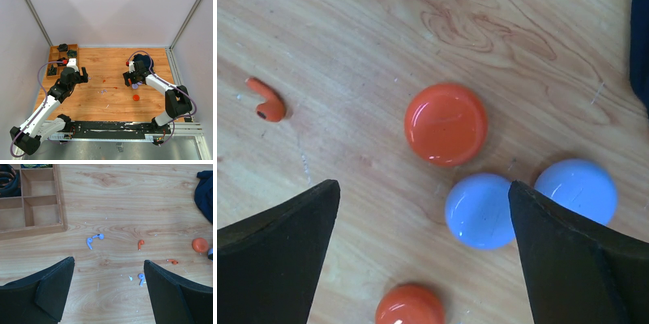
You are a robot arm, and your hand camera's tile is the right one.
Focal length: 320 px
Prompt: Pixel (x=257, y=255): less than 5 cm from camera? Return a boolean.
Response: False

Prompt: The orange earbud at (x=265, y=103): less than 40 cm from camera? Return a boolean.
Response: True

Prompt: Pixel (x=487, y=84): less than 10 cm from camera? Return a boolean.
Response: False

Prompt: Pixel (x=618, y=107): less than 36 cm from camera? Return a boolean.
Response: True

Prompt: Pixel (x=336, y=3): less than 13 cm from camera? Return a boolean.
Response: False

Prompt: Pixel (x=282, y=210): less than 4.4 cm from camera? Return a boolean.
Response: False

